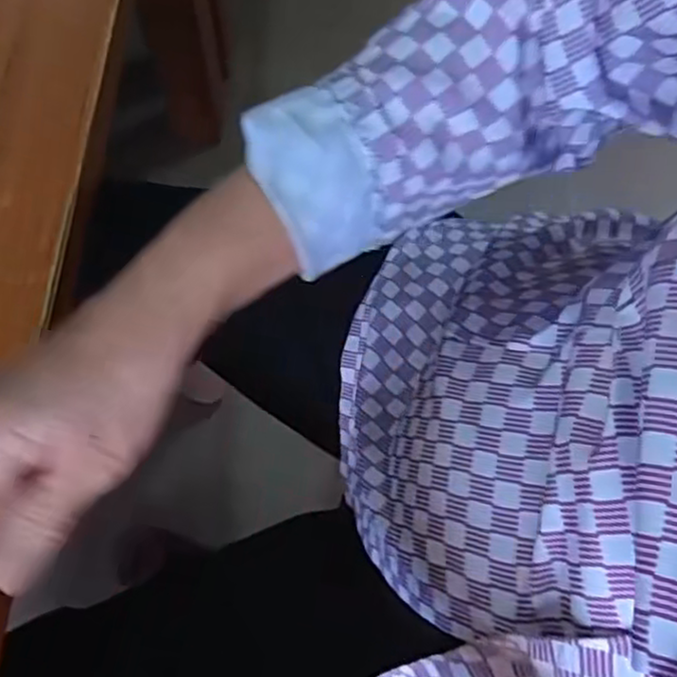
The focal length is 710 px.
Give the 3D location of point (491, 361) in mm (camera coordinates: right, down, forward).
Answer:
(69, 10, 339)

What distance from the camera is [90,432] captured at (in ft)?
0.838

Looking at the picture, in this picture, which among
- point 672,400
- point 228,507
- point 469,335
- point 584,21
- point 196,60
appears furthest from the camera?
point 196,60

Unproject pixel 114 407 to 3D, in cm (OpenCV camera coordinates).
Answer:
(-8.3, 2.5, 25.7)

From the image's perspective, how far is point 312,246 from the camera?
0.289 metres

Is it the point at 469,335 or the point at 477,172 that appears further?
the point at 469,335

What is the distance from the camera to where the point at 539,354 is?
32.8cm

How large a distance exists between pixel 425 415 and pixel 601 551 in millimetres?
113

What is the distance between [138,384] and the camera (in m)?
0.260

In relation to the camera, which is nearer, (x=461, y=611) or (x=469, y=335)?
(x=461, y=611)

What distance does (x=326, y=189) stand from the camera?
28.0 cm

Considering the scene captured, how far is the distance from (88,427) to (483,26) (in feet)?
0.715

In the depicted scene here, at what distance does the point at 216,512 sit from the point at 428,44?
783 mm

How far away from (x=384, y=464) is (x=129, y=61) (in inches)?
32.30

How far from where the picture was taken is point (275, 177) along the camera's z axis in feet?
0.889

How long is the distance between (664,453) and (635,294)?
0.236 ft

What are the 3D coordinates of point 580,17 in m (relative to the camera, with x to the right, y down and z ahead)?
(0.087, -0.117, 0.265)

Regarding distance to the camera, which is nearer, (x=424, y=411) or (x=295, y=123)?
(x=295, y=123)

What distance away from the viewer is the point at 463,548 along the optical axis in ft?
1.026

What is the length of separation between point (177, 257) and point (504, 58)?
0.495 ft

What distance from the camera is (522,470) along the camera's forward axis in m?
0.309

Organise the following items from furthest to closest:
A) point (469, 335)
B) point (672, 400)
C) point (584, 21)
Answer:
point (469, 335), point (584, 21), point (672, 400)

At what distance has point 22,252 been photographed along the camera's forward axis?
0.372 metres
